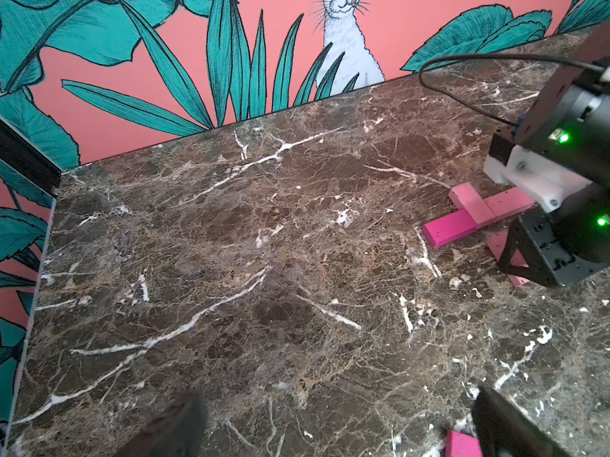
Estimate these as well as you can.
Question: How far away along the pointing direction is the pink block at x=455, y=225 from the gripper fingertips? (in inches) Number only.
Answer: 10.4

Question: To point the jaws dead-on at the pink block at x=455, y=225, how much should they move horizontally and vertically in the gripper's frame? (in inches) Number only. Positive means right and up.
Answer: [5.8, -2.1]

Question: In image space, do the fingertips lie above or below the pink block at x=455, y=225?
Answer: below

